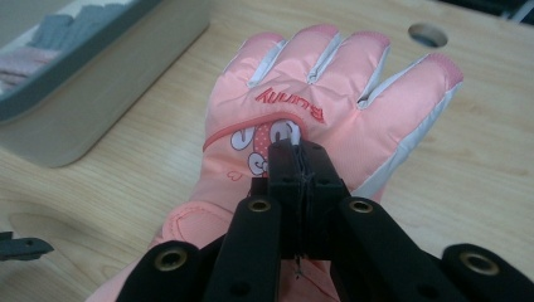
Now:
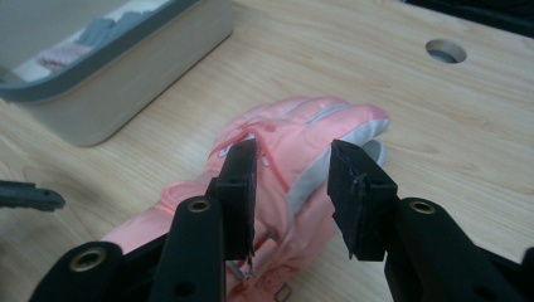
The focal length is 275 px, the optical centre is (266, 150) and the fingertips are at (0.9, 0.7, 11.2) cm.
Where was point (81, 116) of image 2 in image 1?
[51, 134]
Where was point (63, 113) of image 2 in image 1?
[29, 134]
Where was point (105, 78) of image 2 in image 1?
[76, 89]
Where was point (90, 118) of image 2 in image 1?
[61, 136]
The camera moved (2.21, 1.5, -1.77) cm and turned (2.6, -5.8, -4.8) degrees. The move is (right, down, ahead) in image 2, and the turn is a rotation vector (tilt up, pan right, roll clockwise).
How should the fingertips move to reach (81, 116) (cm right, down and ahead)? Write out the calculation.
Match in image 1: (51, 134)
Lens distortion: small
With the camera's turn undone = (51, 134) rotated by (-2.6, 5.8, 4.8) degrees = (95, 132)
Parallax in y = 132 − 116 = 16 px
Pixels from centre = 132 − 150 = -18 px
Depth = (focal length × move down − pixels from centre × move ahead) / parallax = (275 × 1.5 − (-18) × (-1.77)) / 16 = (412.5 − 31.86) / 16 = 380.64 / 16 = 23.8 cm
Right of the camera ≈ -16.2 cm
Down from the camera ≈ -3.0 cm
Offset = (right, down, depth) − fingertips = (-16.2, -3.0, 23.8) − (0.9, 0.7, 11.2) = (-17.1, -3.7, 12.6) cm
If I closed now, would that point be between the fingertips? no
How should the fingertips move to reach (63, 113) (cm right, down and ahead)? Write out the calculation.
Match in image 1: (29, 134)
Lens distortion: small
With the camera's turn undone = (29, 134) rotated by (-2.6, 5.8, 4.8) degrees = (76, 130)
Parallax in y = 130 − 113 = 17 px
Pixels from centre = 130 − 150 = -20 px
Depth = (focal length × move down − pixels from centre × move ahead) / parallax = (275 × 1.5 − (-20) × (-1.77)) / 17 = (412.5 − 35.4) / 17 = 377.1 / 17 = 22.2 cm
Right of the camera ≈ -16.6 cm
Down from the camera ≈ -3.0 cm
Offset = (right, down, depth) − fingertips = (-16.6, -3.0, 22.2) − (0.9, 0.7, 11.2) = (-17.5, -3.7, 11.0) cm
If I closed now, would that point be between the fingertips? no
